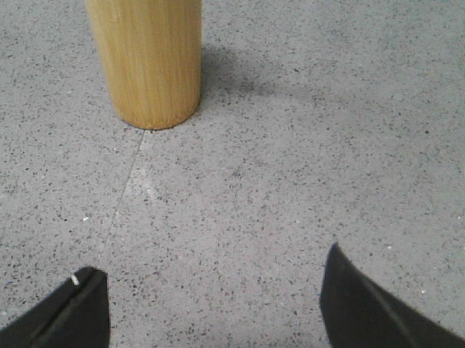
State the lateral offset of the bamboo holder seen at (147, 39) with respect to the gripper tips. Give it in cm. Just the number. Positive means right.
-4.2
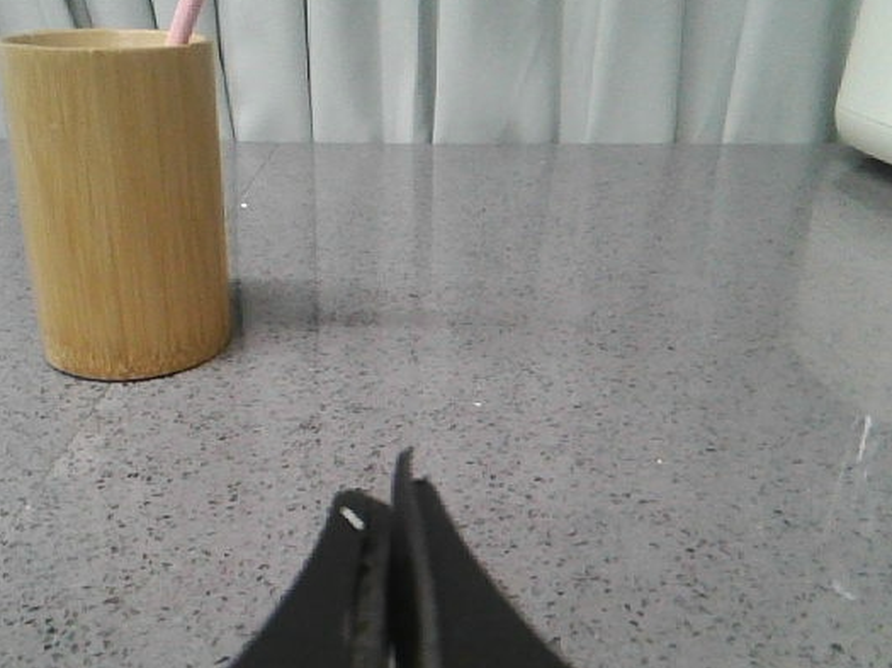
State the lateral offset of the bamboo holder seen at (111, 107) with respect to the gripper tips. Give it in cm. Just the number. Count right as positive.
-9.7
